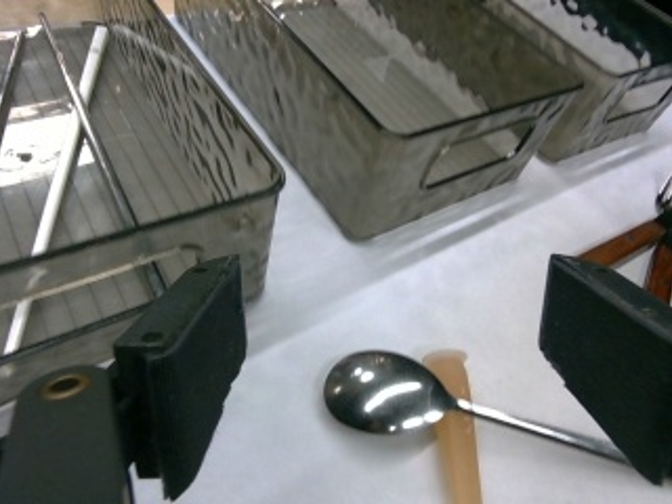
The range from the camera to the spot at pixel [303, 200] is twenty-seven centimetres.
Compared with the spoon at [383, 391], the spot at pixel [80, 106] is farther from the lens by eight centimetres.
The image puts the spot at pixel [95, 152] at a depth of twenty-five centimetres.
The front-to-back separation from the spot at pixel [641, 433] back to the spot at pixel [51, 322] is twelve centimetres.
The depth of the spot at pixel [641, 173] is thirty-five centimetres.
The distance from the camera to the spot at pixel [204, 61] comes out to thirty-three centimetres.
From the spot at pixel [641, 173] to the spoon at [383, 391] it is thirty-one centimetres.
